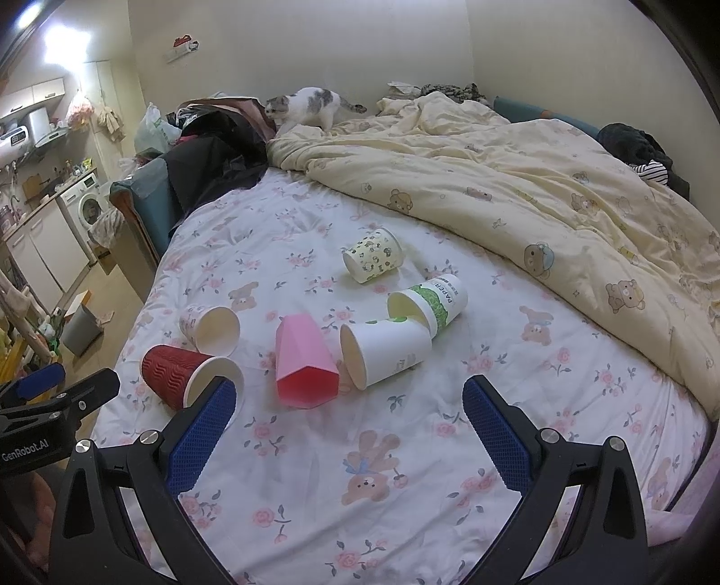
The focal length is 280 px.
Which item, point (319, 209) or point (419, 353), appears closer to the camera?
point (419, 353)

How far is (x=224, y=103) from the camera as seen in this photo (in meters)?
0.99

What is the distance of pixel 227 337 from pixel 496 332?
34.5cm

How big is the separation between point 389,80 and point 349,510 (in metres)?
1.79

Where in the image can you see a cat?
(306, 108)

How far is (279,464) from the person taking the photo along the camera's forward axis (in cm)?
23.5

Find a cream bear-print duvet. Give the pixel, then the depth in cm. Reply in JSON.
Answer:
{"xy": [540, 194], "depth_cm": 45.3}

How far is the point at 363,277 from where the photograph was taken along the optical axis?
1.333ft

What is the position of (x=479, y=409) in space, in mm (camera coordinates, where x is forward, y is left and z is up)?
(92, -49, -42)

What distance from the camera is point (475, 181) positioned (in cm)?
48.5

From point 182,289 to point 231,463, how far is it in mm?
351

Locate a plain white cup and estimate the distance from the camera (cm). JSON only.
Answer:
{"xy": [387, 356], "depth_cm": 26.0}

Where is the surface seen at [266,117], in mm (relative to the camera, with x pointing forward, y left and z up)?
(1058, 391, 860)

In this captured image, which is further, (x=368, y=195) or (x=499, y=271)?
(x=368, y=195)

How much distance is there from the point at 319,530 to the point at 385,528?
57mm

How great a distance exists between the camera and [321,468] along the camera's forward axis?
8.98 inches

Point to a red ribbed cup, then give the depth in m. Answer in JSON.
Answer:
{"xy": [180, 374], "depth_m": 0.230}

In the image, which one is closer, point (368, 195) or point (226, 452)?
point (226, 452)

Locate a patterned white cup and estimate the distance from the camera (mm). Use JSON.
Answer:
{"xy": [209, 331], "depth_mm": 315}

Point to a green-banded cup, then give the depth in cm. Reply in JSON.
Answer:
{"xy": [430, 304], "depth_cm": 29.2}

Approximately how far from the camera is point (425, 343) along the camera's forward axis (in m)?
0.28

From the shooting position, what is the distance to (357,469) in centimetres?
22.3

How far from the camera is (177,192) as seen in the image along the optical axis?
1.930 ft
